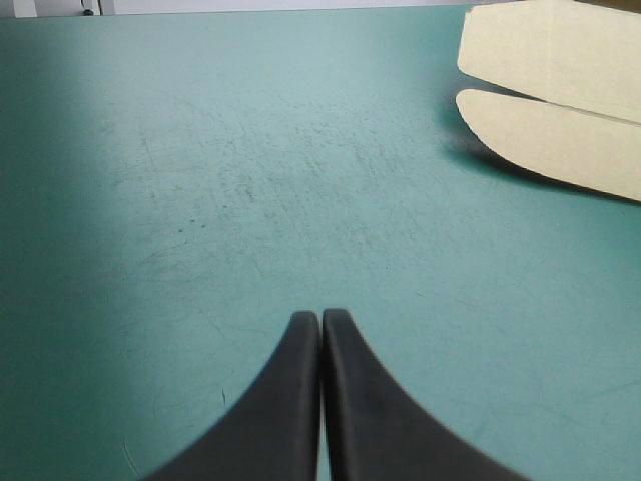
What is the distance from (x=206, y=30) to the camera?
1.929ft

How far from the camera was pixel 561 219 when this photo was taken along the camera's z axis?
1.369 ft

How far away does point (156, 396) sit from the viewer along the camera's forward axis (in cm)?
26.6

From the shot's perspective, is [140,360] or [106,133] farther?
[106,133]

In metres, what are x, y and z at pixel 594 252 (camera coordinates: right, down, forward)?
(0.217, 0.028, 0.392)

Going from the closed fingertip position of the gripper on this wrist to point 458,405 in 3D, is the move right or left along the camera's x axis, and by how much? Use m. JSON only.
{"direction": "right", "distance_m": 0.079}

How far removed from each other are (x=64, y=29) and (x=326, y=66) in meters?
0.287

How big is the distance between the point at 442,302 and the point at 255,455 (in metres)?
0.290

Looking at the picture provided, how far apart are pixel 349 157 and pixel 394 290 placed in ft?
0.486

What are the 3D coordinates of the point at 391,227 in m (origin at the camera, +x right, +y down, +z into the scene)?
(0.058, 0.009, 0.384)

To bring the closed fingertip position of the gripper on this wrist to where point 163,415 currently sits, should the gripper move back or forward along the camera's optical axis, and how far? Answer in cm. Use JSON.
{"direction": "forward", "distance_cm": 13.9}

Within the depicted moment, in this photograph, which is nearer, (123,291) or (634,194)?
(123,291)

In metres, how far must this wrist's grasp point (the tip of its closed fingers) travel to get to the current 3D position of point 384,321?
0.206

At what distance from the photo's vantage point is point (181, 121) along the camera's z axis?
45.0 cm

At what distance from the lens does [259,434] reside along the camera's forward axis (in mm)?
69

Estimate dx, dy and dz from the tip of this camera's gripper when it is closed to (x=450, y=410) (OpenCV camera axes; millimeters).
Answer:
(73, 78, 161)

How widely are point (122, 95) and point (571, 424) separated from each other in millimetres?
438

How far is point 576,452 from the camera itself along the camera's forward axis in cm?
27.2

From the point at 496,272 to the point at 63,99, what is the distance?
396 millimetres

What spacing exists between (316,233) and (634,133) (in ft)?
0.860

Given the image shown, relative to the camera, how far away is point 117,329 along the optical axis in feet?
0.958

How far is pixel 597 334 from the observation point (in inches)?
13.11

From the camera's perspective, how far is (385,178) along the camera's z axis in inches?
16.86

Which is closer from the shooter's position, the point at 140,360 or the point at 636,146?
the point at 140,360

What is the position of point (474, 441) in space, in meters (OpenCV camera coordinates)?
(0.085, 0.122, 0.270)
